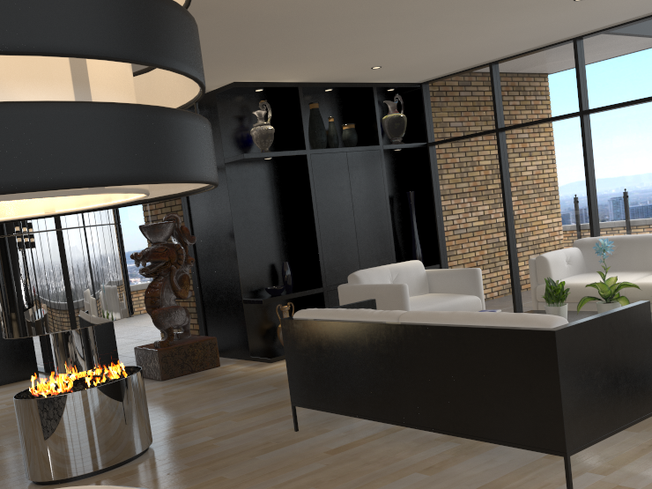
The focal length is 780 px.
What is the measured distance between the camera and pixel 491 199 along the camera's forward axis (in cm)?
862

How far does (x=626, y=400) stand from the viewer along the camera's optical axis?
3.78 meters

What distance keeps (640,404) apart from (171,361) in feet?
15.3

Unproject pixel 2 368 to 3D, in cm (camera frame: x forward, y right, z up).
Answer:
(814, -348, -133)

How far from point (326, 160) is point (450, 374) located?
14.9 feet

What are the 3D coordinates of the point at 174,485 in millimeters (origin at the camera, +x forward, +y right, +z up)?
(4188, -834, -1332)

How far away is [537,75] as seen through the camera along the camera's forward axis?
26.3ft

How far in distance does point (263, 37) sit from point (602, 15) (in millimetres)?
2943

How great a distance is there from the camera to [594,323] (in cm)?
363

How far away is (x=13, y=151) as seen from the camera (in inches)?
21.6

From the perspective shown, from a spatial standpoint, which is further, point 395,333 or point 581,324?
point 395,333

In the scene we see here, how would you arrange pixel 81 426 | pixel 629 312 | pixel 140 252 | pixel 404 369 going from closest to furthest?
pixel 629 312
pixel 404 369
pixel 81 426
pixel 140 252

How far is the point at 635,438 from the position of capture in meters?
4.14

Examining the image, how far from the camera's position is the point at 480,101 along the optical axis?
8.58 m

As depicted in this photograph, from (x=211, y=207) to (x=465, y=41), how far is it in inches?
117

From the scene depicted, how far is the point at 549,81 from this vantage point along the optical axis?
7.93m

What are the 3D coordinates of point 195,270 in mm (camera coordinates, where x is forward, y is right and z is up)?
(8437, -1430, -290)

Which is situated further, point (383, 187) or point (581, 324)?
point (383, 187)

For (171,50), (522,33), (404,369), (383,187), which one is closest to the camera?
(171,50)

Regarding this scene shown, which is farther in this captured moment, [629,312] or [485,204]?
[485,204]

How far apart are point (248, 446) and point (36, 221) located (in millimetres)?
1868

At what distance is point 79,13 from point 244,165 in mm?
7389

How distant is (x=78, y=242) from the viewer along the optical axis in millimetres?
4544
